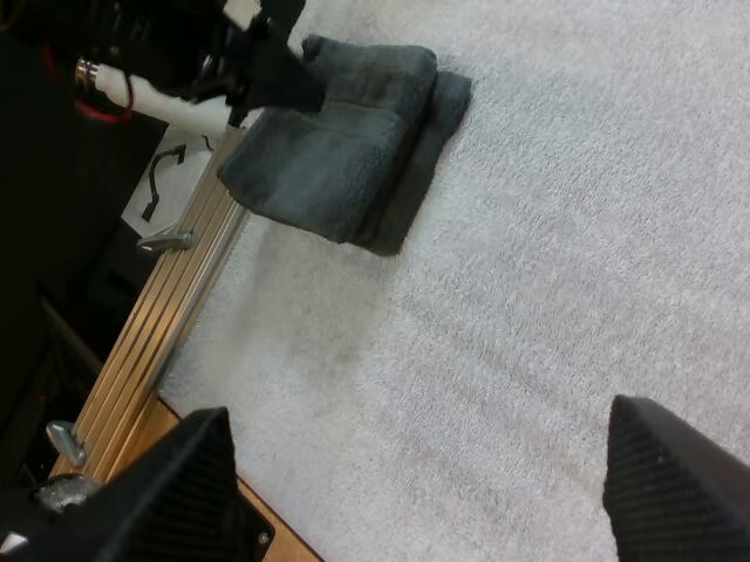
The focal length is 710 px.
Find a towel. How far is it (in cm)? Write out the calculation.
Location: (321, 172)
Edge pixels: (300, 227), (386, 45)
Size in the image = sqrt((386 - 300)**2 + (227 - 45)**2) = 201 px
Actual size ~ 15.5 cm
Depth = focal length * actual size / size in the image = 710 * 15.5 / 201 = 54.8 cm
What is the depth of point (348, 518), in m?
0.506
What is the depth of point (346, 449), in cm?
52.6
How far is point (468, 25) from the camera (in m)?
0.577
